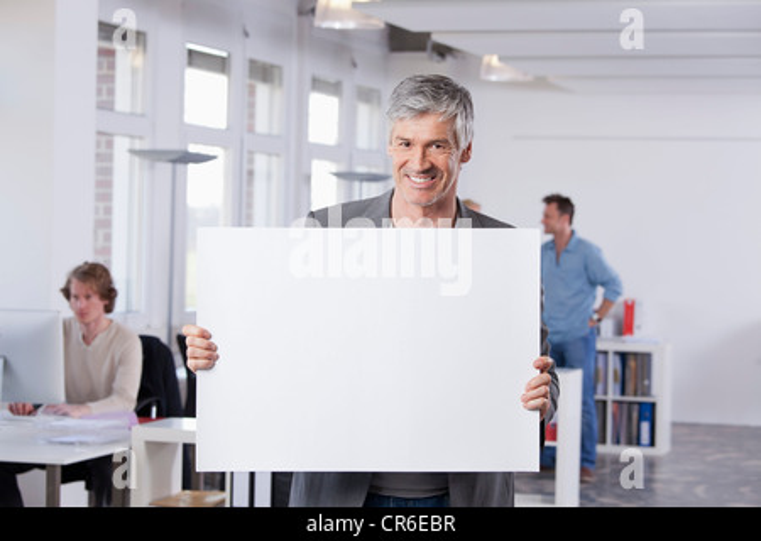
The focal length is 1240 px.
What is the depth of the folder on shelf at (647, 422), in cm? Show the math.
Edges: (646, 402), (645, 447)
Real size ≈ 29.8 cm
Size in the image = sqrt((646 - 645)^2 + (447 - 402)^2) = 45 px
Distance from the camera = focal length * real size / size in the image = 1240 * 29.8 / 45 = 821.2 cm
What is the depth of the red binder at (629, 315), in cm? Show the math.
Edges: (629, 298), (627, 336)
Real size ≈ 27.6 cm
Size in the image = sqrt((629 - 627)^2 + (336 - 298)^2) = 38 px
Distance from the camera = focal length * real size / size in the image = 1240 * 27.6 / 38 = 900.6 cm
